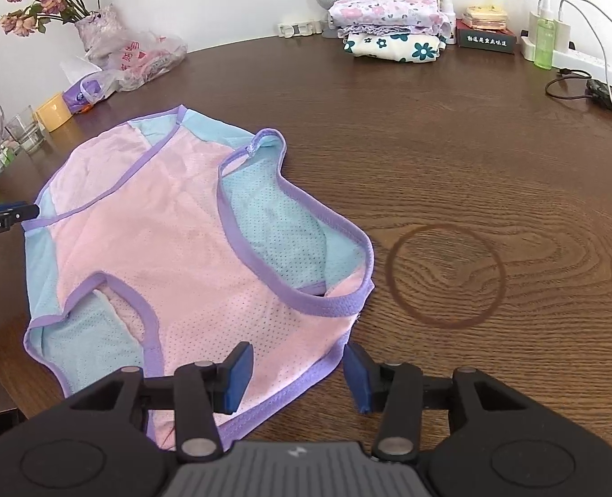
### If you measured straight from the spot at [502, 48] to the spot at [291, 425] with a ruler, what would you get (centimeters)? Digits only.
61.7

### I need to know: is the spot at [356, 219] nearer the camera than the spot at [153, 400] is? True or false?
False.

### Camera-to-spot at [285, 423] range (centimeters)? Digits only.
15.5

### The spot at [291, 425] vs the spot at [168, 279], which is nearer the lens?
spot at [291, 425]

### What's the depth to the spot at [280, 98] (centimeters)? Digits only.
39.4

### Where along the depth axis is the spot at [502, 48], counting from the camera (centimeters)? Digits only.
42.6

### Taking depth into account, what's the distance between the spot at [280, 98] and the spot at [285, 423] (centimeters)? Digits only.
36.8

